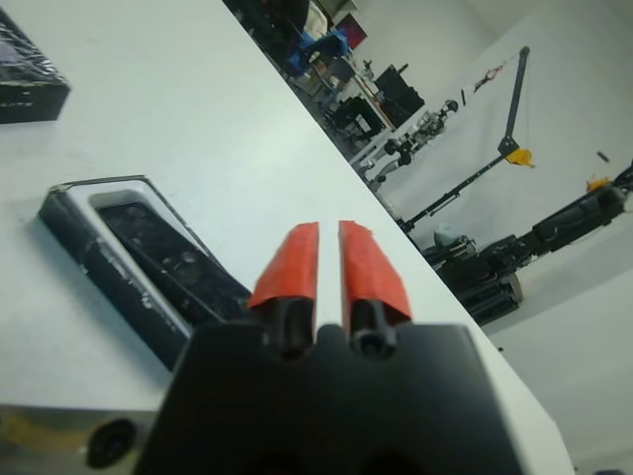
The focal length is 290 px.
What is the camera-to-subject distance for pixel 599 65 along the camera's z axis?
2.400 meters

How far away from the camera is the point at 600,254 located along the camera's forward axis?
248.9 centimetres

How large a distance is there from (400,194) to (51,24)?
11.114ft

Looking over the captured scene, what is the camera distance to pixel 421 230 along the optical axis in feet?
11.133

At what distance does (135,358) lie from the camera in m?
0.133

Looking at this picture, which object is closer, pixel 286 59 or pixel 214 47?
pixel 214 47

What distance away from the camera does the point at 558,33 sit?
8.158 ft

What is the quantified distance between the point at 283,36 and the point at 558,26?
2.388 metres

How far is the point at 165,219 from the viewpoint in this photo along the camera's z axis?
160 mm

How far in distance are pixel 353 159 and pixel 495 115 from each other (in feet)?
4.732

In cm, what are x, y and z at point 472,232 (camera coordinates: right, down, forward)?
(158.0, -26.1, 318.9)

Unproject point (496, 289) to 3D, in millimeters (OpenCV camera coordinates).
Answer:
(1618, 317, 2807)

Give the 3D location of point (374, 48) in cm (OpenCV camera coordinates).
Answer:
(58.1, -249.6, 354.3)

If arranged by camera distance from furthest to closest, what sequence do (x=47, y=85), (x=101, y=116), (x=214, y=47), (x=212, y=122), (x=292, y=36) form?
(x=292, y=36)
(x=214, y=47)
(x=212, y=122)
(x=101, y=116)
(x=47, y=85)

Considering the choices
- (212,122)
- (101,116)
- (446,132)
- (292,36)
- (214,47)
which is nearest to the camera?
(101,116)

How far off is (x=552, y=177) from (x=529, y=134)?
1.514 ft

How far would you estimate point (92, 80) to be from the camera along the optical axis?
0.210m

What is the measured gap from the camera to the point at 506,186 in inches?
116.10

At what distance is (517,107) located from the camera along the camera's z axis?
273.6 cm

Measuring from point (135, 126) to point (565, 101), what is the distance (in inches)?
137.78

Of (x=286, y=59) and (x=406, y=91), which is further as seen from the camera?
(x=406, y=91)

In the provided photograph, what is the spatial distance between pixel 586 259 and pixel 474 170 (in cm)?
127.9

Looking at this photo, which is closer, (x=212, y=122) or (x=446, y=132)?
(x=212, y=122)
